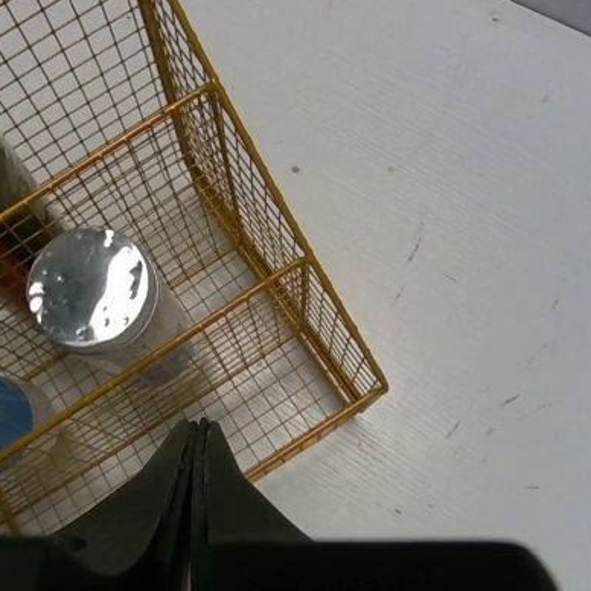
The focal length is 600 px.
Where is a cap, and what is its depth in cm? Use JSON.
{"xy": [93, 284], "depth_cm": 26.7}
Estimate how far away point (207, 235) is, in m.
0.461
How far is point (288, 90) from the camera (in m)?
0.482
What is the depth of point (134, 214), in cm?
47.1
